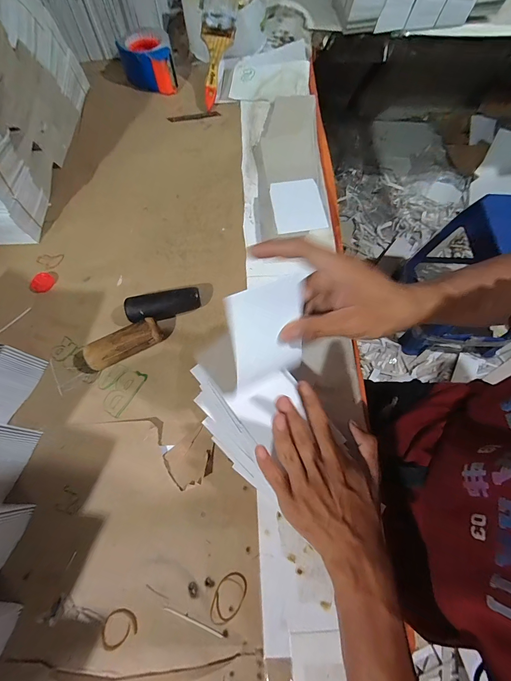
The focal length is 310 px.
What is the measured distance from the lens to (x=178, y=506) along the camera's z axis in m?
0.35

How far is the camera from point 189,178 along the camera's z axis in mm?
552

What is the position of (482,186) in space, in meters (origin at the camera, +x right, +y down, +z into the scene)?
(1.113, -0.757, 1.552)

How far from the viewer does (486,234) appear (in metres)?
0.87

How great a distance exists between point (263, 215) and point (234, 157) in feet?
0.47

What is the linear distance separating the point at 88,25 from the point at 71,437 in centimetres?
84.8

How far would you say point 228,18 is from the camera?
1.912 feet

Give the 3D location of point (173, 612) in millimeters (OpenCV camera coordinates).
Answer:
(-86, 286, 316)

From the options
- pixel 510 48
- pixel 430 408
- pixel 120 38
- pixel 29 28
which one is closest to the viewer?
pixel 430 408

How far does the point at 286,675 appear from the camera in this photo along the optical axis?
29.4cm

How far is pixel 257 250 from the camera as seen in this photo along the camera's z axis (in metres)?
0.26

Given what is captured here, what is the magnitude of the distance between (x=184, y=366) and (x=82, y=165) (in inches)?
18.65

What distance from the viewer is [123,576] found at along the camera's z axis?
32.8cm

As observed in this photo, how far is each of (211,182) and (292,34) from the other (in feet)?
1.53

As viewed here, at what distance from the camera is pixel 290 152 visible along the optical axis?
1.822 feet

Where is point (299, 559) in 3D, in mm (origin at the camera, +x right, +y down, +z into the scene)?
(48, 239, 333)

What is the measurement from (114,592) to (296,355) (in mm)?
323

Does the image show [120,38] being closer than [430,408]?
No

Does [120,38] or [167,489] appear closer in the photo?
[167,489]

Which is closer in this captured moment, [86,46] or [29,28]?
[29,28]

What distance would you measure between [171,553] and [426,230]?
1.63 m

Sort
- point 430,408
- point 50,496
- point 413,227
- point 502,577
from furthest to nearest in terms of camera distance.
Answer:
1. point 413,227
2. point 430,408
3. point 50,496
4. point 502,577

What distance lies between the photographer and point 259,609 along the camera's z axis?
31.6 cm
